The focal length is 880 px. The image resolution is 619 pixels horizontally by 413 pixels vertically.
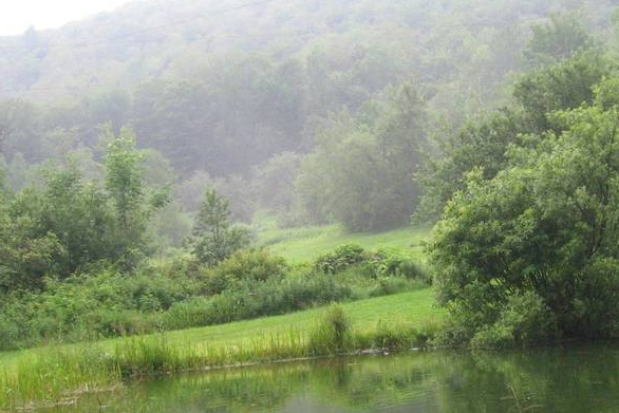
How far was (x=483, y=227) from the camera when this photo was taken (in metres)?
19.9

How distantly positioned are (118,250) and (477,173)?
25.5 m

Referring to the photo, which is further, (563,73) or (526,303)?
(563,73)

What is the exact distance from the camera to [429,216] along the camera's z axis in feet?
176

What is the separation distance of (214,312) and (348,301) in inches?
194

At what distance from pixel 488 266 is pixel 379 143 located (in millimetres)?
53215

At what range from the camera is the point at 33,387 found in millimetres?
17921

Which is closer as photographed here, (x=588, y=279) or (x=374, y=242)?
(x=588, y=279)

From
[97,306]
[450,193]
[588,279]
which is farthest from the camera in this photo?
[450,193]

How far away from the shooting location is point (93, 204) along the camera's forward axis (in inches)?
1736

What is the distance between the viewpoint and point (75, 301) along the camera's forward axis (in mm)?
33408

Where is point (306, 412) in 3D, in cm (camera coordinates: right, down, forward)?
(-4, 355, 1535)

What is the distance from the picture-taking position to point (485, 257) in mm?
20086

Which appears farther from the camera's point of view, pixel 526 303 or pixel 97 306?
pixel 97 306

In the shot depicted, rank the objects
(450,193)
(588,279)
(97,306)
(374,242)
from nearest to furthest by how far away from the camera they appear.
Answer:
(588,279) → (97,306) → (450,193) → (374,242)

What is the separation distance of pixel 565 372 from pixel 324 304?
17.3m

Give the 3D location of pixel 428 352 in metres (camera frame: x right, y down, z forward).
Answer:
(2.86, 3.51, 21.13)

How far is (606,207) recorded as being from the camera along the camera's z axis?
19.4 metres

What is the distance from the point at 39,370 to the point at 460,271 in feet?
30.7

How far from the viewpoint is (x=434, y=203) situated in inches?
1732

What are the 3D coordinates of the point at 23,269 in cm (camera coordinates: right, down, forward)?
(-1207, 268, 3872)

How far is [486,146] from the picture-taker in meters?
40.0

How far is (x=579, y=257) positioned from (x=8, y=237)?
23814mm
